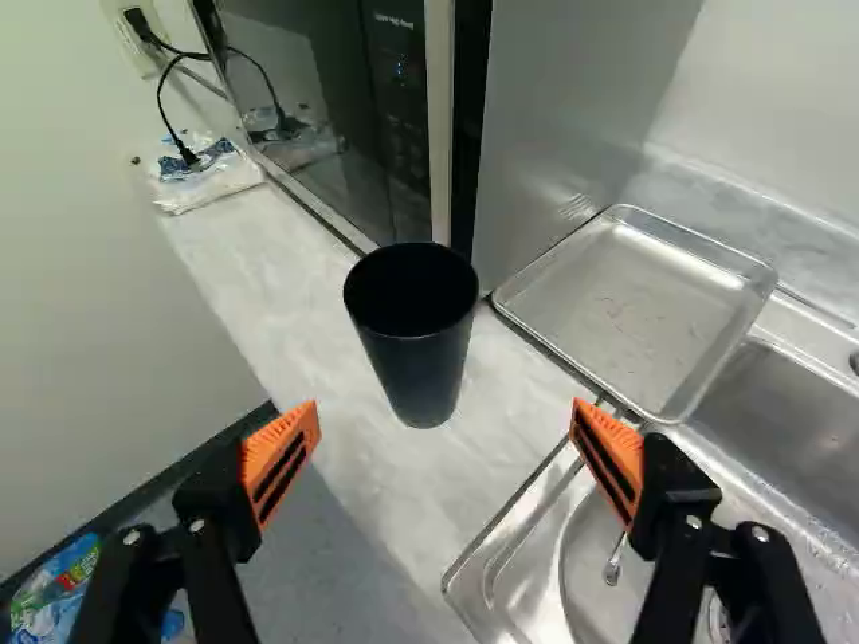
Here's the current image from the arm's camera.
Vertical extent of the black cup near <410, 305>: 167 millimeters
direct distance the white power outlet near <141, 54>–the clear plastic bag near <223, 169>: 198 millimeters
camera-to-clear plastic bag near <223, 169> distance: 569 millimeters
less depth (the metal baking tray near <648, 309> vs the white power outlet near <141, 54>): The metal baking tray
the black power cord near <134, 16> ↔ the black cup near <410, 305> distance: 669 millimeters
